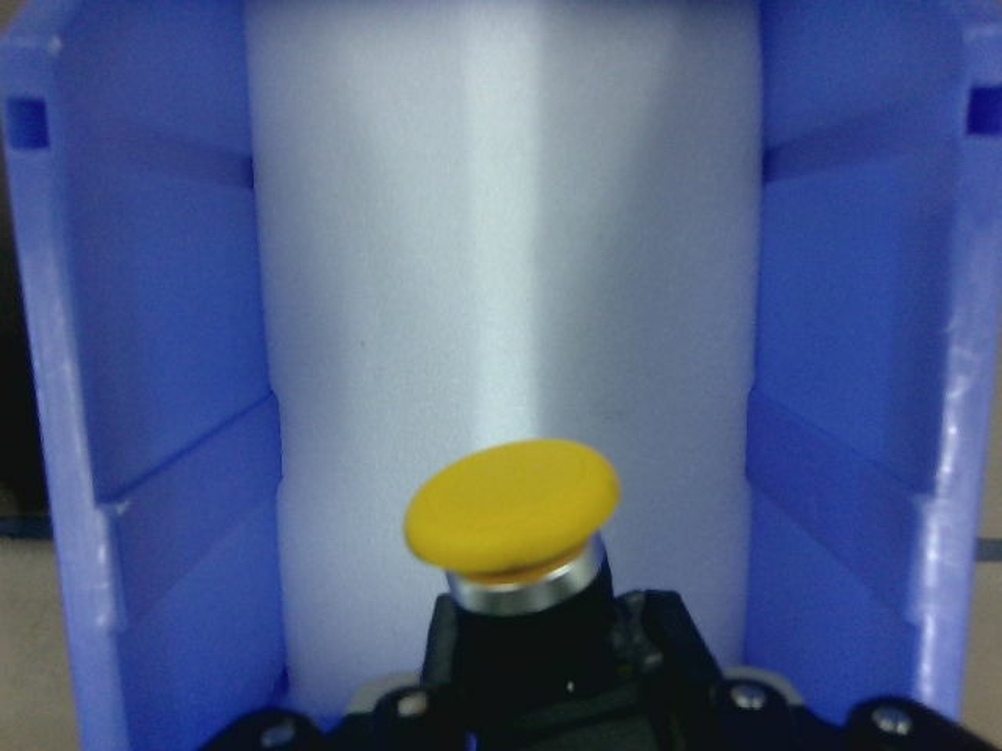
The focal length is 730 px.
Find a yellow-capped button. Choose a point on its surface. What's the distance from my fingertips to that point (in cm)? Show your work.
Where the fingertips would meet: at (557, 637), depth ≈ 16.0 cm
Yellow-capped button: at (512, 501), depth ≈ 13.3 cm
Forward = object depth − fingertip depth = 13.3 − 16.0 = -2.7 cm
Right of the fingertips ≈ -1.0 cm
Down from the fingertips ≈ -3.5 cm
Distance = √(forward² + right² + down²) = √((-2.7)² + (-1.0)² + (-3.5)²) = 4.5 cm
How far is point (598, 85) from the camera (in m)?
0.243
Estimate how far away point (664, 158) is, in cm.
24.7
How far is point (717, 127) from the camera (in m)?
0.245
